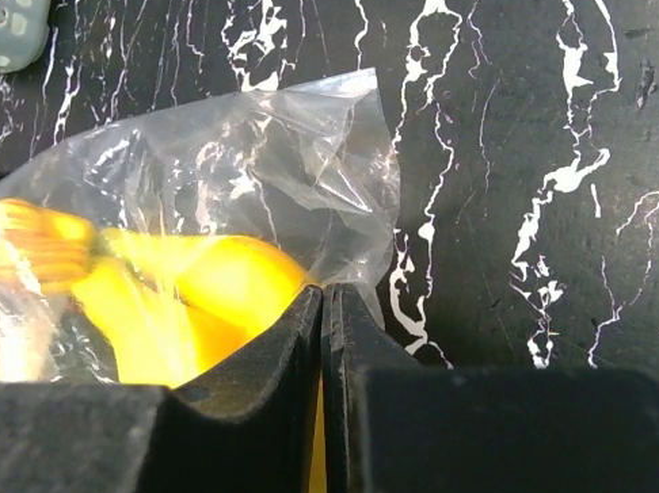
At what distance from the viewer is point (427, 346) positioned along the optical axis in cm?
20.6

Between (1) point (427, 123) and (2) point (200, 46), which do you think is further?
(2) point (200, 46)

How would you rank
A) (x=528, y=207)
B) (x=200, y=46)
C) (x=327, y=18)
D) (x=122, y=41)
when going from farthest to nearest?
(x=122, y=41) → (x=200, y=46) → (x=327, y=18) → (x=528, y=207)

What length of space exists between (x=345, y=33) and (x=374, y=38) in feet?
0.061

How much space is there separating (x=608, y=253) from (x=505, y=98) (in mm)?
68

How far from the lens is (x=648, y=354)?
0.159m

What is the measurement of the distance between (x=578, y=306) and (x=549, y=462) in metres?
0.153

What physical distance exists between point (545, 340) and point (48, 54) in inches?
17.73

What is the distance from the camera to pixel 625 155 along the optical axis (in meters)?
0.167

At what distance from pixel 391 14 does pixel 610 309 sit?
0.499 ft

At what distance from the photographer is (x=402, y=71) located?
0.225 meters

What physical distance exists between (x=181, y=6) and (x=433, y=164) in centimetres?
21.6

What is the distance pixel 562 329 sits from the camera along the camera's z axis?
6.91 inches

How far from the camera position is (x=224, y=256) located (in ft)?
0.606

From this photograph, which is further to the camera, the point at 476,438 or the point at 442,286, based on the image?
the point at 442,286

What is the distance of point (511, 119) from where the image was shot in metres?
0.192

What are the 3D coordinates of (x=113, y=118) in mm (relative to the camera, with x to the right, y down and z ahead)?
(-149, -89, 372)

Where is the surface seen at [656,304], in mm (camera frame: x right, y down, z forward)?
(101, 18, 159)

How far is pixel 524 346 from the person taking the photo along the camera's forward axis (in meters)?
0.183

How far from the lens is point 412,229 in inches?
8.46

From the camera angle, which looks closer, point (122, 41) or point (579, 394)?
point (579, 394)

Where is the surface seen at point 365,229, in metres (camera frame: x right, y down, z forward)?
(0.014, -0.007, 0.211)

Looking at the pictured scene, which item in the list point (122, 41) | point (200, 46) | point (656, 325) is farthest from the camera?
point (122, 41)
